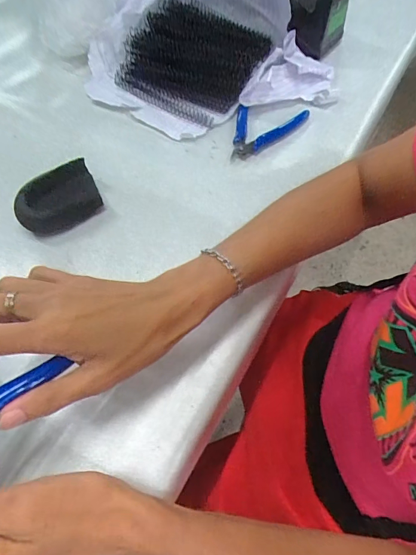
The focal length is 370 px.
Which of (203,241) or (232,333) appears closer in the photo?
(232,333)

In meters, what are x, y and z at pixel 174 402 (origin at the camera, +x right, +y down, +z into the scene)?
(-0.028, 0.105, 0.314)

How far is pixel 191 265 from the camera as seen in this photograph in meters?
0.296

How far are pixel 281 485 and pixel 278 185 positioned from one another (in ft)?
1.159

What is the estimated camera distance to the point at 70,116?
481 mm

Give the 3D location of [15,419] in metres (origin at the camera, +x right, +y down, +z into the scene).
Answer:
(-0.115, 0.085, 0.223)

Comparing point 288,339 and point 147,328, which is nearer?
point 147,328

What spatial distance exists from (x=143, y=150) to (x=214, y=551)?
399 millimetres

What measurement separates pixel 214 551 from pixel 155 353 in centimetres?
12.6

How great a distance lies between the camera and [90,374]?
0.243 m

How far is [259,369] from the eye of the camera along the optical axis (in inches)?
20.55

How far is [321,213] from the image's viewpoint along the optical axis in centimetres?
31.8

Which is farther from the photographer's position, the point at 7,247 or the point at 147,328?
the point at 7,247

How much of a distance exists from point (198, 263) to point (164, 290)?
0.039 meters

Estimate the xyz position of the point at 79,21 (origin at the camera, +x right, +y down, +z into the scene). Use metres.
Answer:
(-0.172, -0.343, 0.499)

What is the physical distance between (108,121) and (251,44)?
8.53 inches

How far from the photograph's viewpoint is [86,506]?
20.8 centimetres

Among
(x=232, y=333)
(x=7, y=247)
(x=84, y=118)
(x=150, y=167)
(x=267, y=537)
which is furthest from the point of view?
(x=84, y=118)

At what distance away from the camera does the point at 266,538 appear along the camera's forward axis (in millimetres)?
250

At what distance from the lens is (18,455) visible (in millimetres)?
298

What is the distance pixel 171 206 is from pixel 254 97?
183mm

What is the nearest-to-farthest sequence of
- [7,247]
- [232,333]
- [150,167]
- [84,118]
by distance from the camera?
[232,333] → [7,247] → [150,167] → [84,118]

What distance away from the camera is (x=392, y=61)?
519mm
